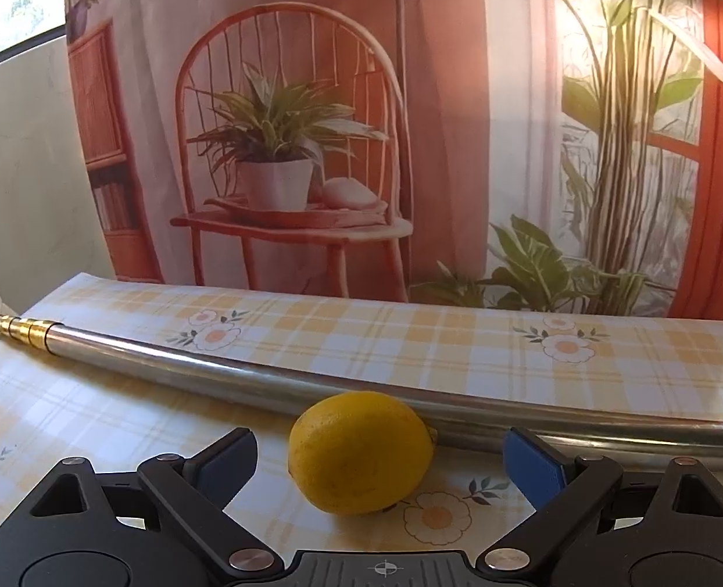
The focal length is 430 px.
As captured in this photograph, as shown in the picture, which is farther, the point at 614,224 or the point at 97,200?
the point at 97,200

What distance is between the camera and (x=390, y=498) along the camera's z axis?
0.568 ft

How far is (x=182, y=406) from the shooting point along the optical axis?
0.860 feet

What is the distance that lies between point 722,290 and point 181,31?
0.93 meters

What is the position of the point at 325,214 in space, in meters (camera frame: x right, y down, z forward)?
(-0.056, -0.124, 0.674)

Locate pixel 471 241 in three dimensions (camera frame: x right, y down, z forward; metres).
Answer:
(0.158, -0.076, 0.612)

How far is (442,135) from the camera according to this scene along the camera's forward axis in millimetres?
551

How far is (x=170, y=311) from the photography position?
1.287 feet

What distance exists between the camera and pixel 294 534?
179mm

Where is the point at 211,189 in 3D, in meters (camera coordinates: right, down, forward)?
(-0.266, -0.187, 0.731)

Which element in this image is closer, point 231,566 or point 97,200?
point 231,566

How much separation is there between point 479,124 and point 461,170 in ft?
0.23

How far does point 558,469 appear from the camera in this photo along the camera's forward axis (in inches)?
3.50

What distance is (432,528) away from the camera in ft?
0.57

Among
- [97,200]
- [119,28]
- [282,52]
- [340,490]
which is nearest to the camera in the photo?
[340,490]

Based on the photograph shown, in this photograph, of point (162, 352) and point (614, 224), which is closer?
point (162, 352)

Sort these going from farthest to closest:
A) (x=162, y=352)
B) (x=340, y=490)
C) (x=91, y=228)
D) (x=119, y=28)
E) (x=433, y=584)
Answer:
(x=91, y=228) > (x=119, y=28) > (x=162, y=352) > (x=340, y=490) > (x=433, y=584)

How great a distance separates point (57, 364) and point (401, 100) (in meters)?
0.51

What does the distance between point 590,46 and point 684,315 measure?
15.38 inches

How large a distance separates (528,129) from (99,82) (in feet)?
2.65

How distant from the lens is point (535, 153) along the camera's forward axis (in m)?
0.51

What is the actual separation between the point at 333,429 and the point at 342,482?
0.02 meters

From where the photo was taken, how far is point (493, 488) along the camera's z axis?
0.624 feet
